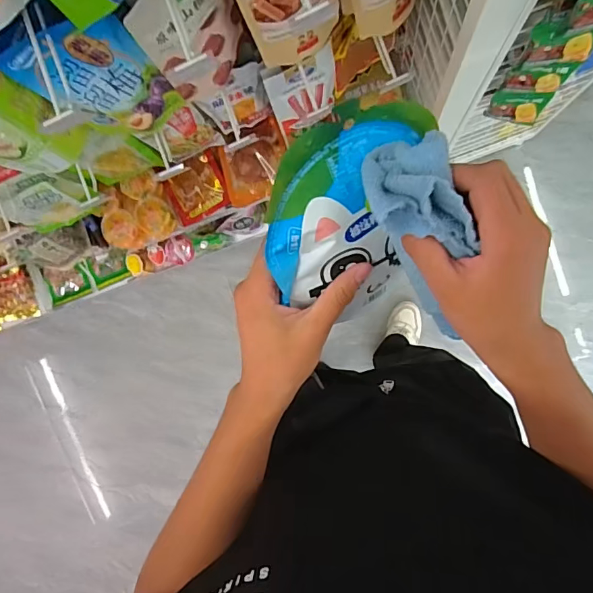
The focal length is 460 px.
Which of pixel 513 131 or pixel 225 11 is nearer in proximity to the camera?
pixel 225 11

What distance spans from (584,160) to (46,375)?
6.372 feet

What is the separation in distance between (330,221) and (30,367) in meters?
1.74

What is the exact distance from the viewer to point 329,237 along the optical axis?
32.0 centimetres

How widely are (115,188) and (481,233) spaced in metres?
1.10

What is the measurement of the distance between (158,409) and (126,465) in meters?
0.29

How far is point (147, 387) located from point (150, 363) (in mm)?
110

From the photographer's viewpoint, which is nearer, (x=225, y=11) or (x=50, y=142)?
(x=225, y=11)

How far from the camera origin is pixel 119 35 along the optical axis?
2.228 feet

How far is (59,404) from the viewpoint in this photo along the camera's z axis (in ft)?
5.72

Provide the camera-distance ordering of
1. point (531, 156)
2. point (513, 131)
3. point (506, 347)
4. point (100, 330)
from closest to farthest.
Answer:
point (506, 347), point (513, 131), point (531, 156), point (100, 330)

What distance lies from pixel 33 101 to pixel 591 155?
4.785 ft

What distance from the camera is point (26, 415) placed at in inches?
72.10

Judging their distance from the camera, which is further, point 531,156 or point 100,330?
point 100,330

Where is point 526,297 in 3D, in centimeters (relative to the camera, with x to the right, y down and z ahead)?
(15.8, 0.2, 30.4)

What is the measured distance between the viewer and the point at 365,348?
1.51 m

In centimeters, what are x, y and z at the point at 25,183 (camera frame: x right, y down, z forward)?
(-53.1, -21.7, 98.4)

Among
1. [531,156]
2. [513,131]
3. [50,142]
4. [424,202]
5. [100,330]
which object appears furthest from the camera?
[100,330]

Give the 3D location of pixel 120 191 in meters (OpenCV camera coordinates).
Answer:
(-0.432, -0.252, 1.218)

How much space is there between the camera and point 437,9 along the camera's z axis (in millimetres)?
813

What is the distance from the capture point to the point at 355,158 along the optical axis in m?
0.31

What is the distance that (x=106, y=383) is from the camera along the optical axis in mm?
1757

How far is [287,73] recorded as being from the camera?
888 millimetres
